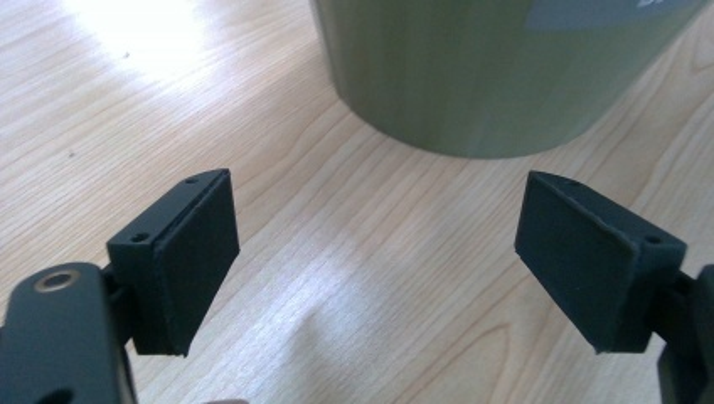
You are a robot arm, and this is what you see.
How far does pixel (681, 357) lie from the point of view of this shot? 6.3 cm
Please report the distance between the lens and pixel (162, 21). 24.6 cm
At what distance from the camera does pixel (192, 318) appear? 8.0 cm
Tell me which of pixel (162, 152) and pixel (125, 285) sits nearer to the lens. pixel (125, 285)
